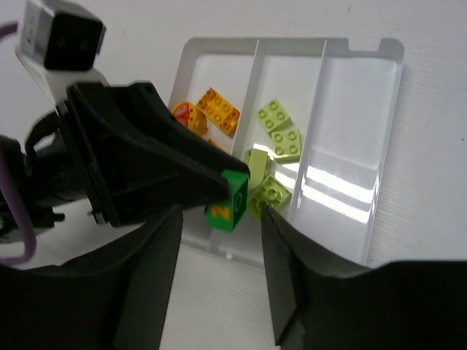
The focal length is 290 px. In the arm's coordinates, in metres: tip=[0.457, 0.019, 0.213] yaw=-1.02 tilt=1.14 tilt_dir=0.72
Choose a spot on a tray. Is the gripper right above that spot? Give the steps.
Tray: at (336, 90)
Where the gripper would land: (286, 228)
Error right in the image ≈ 0.065 m
Error up in the image ≈ 0.157 m
Image right, in the arm's axes = (cos(yaw), sin(yaw)) = (cos(-1.02), sin(-1.02)) = (0.523, -0.852)
Image up, in the arm's axes = (-sin(yaw), cos(yaw)) = (0.852, 0.523)
Move = error right × image right + error up × image up = 0.065 × (0.523, -0.852) + 0.157 × (0.852, 0.523) = (0.168, 0.027) m
Target = tip + move = (0.457, 0.019) + (0.168, 0.027) = (0.625, 0.046) m
Length of the move = √(0.168² + 0.027²) = 0.170 m
Lined up (within 0.02 m)? 0.170 ≥ 0.02, so no
